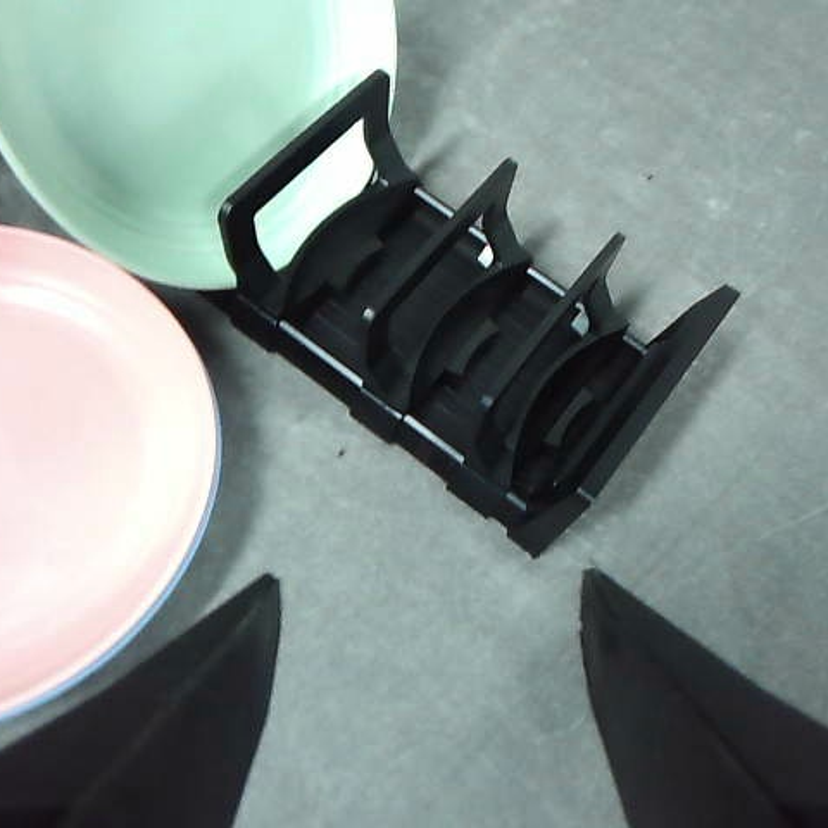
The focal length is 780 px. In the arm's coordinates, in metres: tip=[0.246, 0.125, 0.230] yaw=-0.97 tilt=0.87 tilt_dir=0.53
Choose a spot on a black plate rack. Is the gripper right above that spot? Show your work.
Black plate rack: pixel (537, 432)
Where the gripper would land: (376, 738)
Offset right in the image ≈ 0.065 m
Offset up in the image ≈ 0.125 m
Image right, in the arm's axes = (cos(yaw), sin(yaw)) = (cos(-0.97), sin(-0.97)) = (0.565, -0.825)
Image up, in the arm's axes = (-sin(yaw), cos(yaw)) = (0.825, 0.565)
Move = offset right * image right + offset up * image up = 0.065 * (0.565, -0.825) + 0.125 * (0.825, 0.565) = (0.140, 0.017) m
Goal = tip + move = (0.246, 0.125) + (0.140, 0.017) = (0.386, 0.142) m
Distance to move = sqrt(0.140^2 + 0.017^2) = 0.141 m
Lined up (within 0.02 m)? 0.141 >= 0.02, so no
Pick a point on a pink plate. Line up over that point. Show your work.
Pink plate: pixel (45, 439)
Where the gripper would land: (376, 738)
Offset right in the image ≈ -0.145 m
Offset up in the image ≈ 0.113 m
Image right, in the arm's axes = (cos(yaw), sin(yaw)) = (cos(-0.97), sin(-0.97)) = (0.565, -0.825)
Image up, in the arm's axes = (-sin(yaw), cos(yaw)) = (0.825, 0.565)
Move = offset right * image right + offset up * image up = -0.145 * (0.565, -0.825) + 0.113 * (0.825, 0.565) = (0.011, 0.183) m
Goal = tip + move = (0.246, 0.125) + (0.011, 0.183) = (0.257, 0.308) m
Distance to move = sqrt(0.011^2 + 0.183^2) = 0.183 m
Lined up before the move (within 0.02 m)? 0.183 >= 0.02, so no
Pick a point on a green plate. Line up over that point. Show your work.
Green plate: pixel (133, 111)
Where the gripper would land: (376, 738)
Offset right in the image ≈ -0.113 m
Offset up in the image ≈ 0.225 m
Image right, in the arm's axes = (cos(yaw), sin(yaw)) = (cos(-0.97), sin(-0.97)) = (0.565, -0.825)
Image up, in the arm's axes = (-sin(yaw), cos(yaw)) = (0.825, 0.565)
Move = offset right * image right + offset up * image up = -0.113 * (0.565, -0.825) + 0.225 * (0.825, 0.565) = (0.122, 0.220) m
Goal = tip + move = (0.246, 0.125) + (0.122, 0.220) = (0.368, 0.345) m
Distance to move = sqrt(0.122^2 + 0.220^2) = 0.252 m
Lined up before the move (within 0.02 m)? 0.252 >= 0.02, so no
